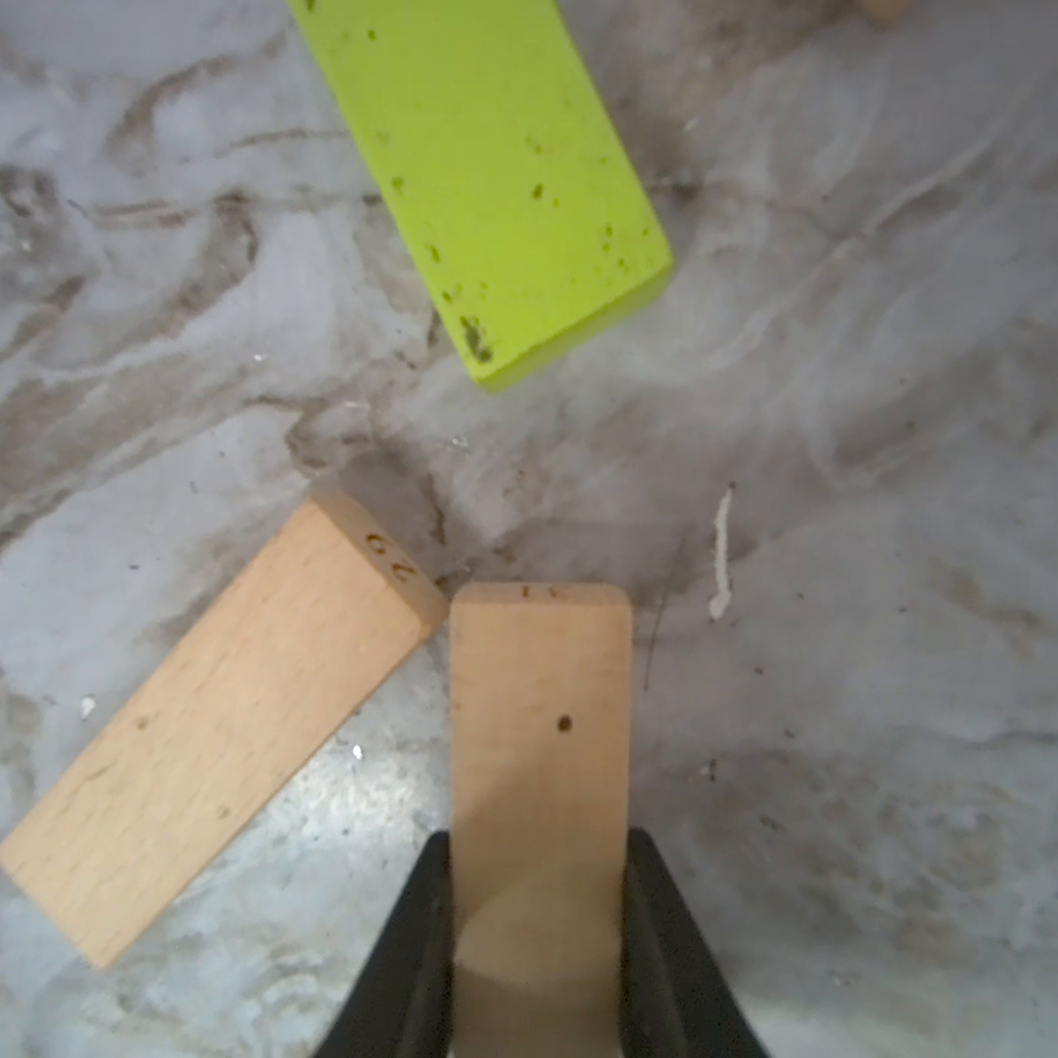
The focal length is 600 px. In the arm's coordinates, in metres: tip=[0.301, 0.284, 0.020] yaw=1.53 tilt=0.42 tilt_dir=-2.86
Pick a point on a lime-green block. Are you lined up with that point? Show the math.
Lime-green block: at (473, 108)
Where the gripper would land: (532, 864)
Gap right in the image ≈ -0.006 m
Gap up in the image ≈ 0.101 m
Image right, in the arm's axes = (cos(yaw), sin(yaw)) = (cos(1.53), sin(1.53)) = (0.041, 0.999)
Image up, in the arm's axes = (-sin(yaw), cos(yaw)) = (-0.999, 0.041)
Move = gap right × image right + gap up × image up = -0.006 × (0.041, 0.999) + 0.101 × (-0.999, 0.041) = (-0.101, -0.002) m
Target = tip + move = (0.301, 0.284) + (-0.101, -0.002) = (0.200, 0.282) m
Length of the move = √((-0.101)² + (-0.002)²) = 0.101 m
Lined up (within 0.02 m)? 0.101 ≥ 0.02, so no
